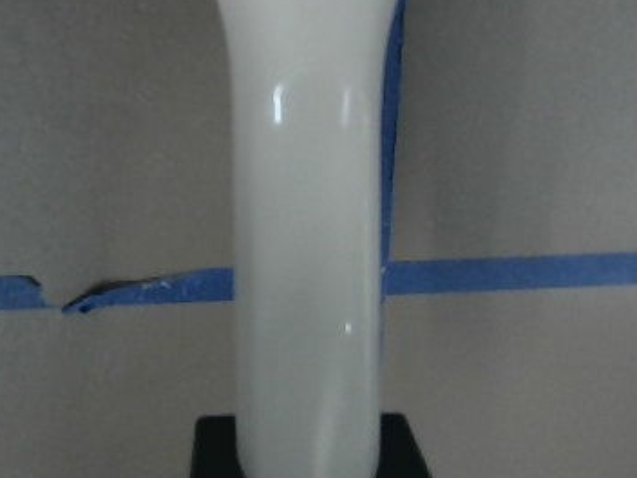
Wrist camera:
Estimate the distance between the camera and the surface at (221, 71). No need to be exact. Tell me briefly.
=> About 8 in.
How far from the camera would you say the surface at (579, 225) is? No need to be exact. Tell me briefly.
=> About 9 in.
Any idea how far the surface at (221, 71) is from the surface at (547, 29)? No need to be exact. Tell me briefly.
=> The distance is about 3 in.
